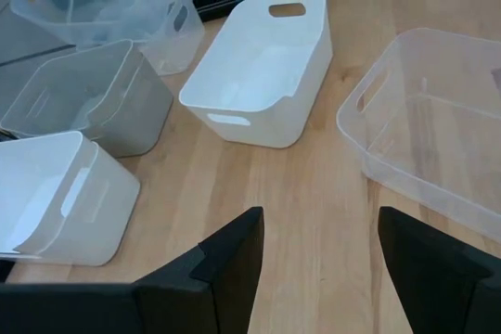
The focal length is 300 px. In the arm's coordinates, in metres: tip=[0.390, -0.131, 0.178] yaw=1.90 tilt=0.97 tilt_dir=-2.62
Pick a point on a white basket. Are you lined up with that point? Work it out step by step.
White basket: pixel (249, 92)
Where the gripper would land if lowered straight down: (365, 308)
Offset right in the image ~ -0.127 m
Offset up in the image ~ 0.297 m
Image right, in the arm's axes = (cos(yaw), sin(yaw)) = (cos(1.90), sin(1.90)) = (-0.323, 0.946)
Image up, in the arm's axes = (-sin(yaw), cos(yaw)) = (-0.946, -0.323)
Move = offset right * image right + offset up * image up = -0.127 * (-0.323, 0.946) + 0.297 * (-0.946, -0.323) = (-0.240, -0.216) m
Goal = tip + move = (0.390, -0.131) + (-0.240, -0.216) = (0.150, -0.347) m
Length of the move = sqrt((-0.240)**2 + (-0.216)**2) = 0.323 m
Lined up (within 0.02 m)? 0.323 >= 0.02, so no
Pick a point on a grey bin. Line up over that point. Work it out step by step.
Grey bin: pixel (112, 84)
Where the gripper would land if lowered straight down: (365, 308)
Offset right in the image ~ -0.269 m
Offset up in the image ~ 0.254 m
Image right, in the arm's axes = (cos(yaw), sin(yaw)) = (cos(1.90), sin(1.90)) = (-0.323, 0.946)
Image up, in the arm's axes = (-sin(yaw), cos(yaw)) = (-0.946, -0.323)
Move = offset right * image right + offset up * image up = -0.269 * (-0.323, 0.946) + 0.254 * (-0.946, -0.323) = (-0.153, -0.337) m
Goal = tip + move = (0.390, -0.131) + (-0.153, -0.337) = (0.237, -0.468) m
Length of the move = sqrt((-0.153)**2 + (-0.337)**2) = 0.370 m
Lined up already (within 0.02 m)? 0.370 >= 0.02, so no
